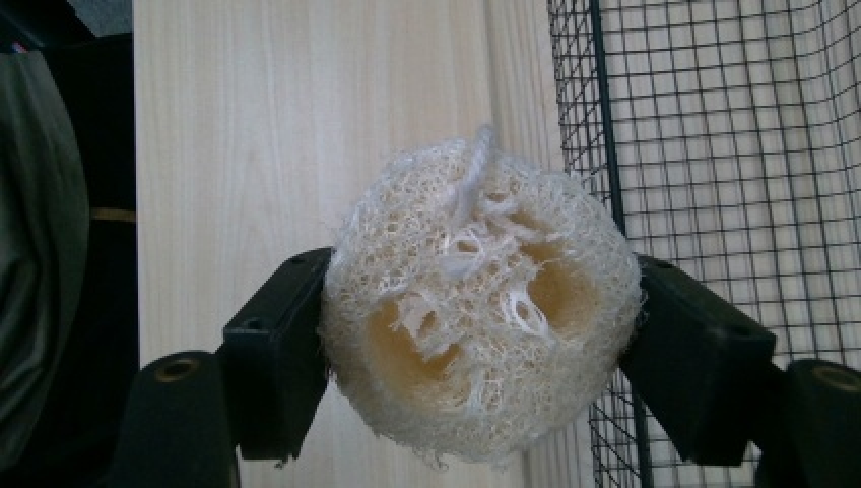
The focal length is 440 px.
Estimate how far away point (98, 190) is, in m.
0.361
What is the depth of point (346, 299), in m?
0.070
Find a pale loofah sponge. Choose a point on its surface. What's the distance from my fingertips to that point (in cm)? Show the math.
Where the fingertips would meet: pixel (464, 269), depth ≈ 11.2 cm
Pale loofah sponge: pixel (482, 289), depth ≈ 6.9 cm
Ahead = object depth - fingertip depth = 6.9 - 11.2 = -4.3 cm
Right of the fingertips ≈ -0.1 cm
Down from the fingertips ≈ 0.1 cm
Straight-line distance = √(ahead² + right² + down²) = √((-4.3)² + (-0.1)² + 0.1²) = 4.3 cm
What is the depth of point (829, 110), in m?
0.235
